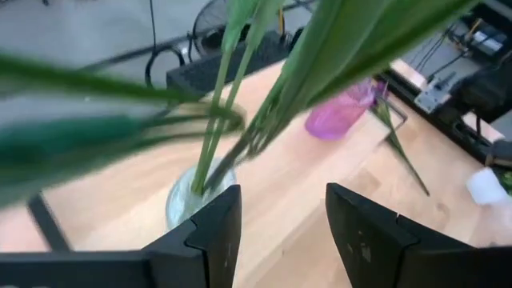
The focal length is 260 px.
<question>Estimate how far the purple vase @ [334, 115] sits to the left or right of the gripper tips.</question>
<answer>Right by 8.4 cm</answer>
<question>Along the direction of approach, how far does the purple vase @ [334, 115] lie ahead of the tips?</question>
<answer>Approx. 21.7 cm</answer>
